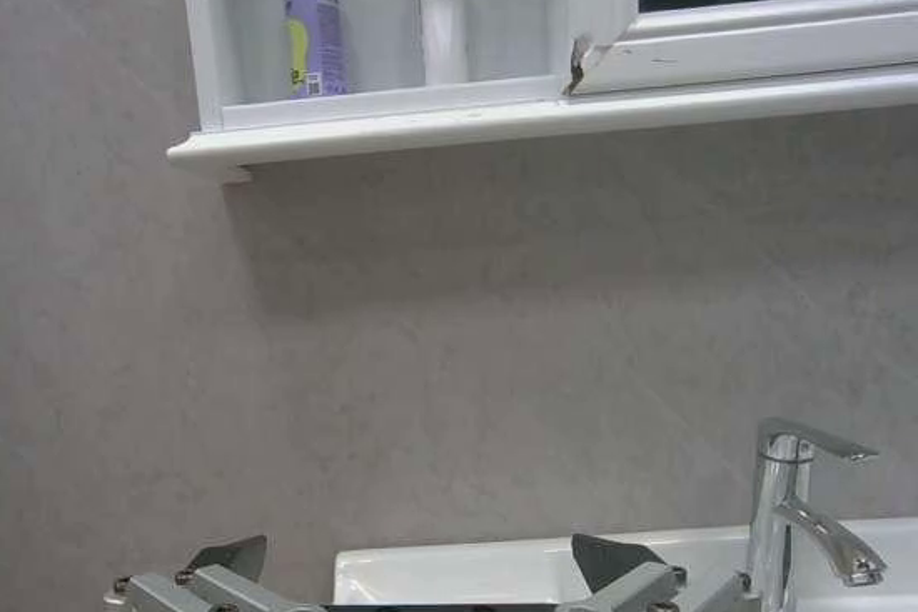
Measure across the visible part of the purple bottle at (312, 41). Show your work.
Real span ≈ 4.0 cm
Edges: (291, 43), (341, 40)
Span in the image = √((341 - 291)² + (43 - 40)²) = 50 px
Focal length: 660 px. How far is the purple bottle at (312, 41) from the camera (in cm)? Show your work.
Distance from the camera = focal length × real span / span in the image = 660 × 4.0 / 50 = 52.8 cm
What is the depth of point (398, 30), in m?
0.57
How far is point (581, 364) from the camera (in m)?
0.62
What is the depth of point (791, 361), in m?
0.61
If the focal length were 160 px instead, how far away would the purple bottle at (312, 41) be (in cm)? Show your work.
Distance from the camera = focal length × real span / span in the image = 160 × 4.0 / 50 = 12.8 cm
